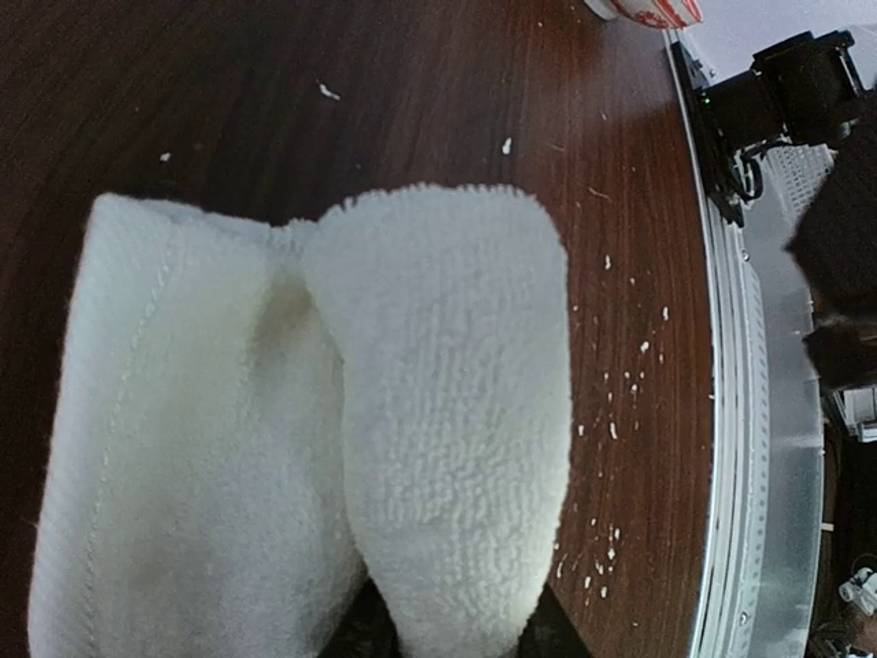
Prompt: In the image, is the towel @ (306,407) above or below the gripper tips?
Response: above

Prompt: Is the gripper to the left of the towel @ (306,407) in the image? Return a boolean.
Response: false

